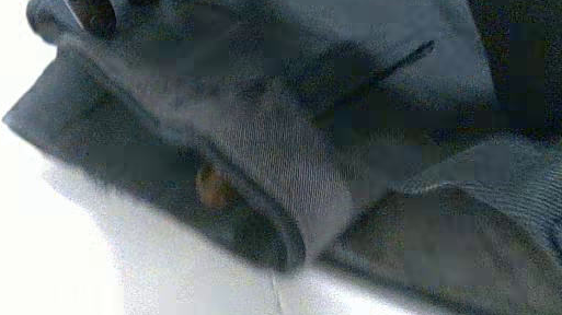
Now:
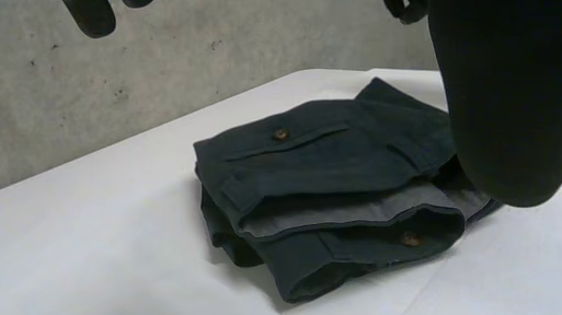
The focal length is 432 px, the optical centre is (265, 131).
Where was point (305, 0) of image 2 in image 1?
out of view
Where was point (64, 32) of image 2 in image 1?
out of view
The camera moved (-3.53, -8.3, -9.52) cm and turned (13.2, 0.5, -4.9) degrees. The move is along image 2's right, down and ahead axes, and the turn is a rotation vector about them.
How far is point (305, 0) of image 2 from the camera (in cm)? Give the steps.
Match in image 1: out of view, so can't triangulate
Estimated depth ≈ 96.4 cm
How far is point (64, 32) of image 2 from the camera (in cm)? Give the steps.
Match in image 1: out of view, so can't triangulate
Estimated depth ≈ 61.9 cm
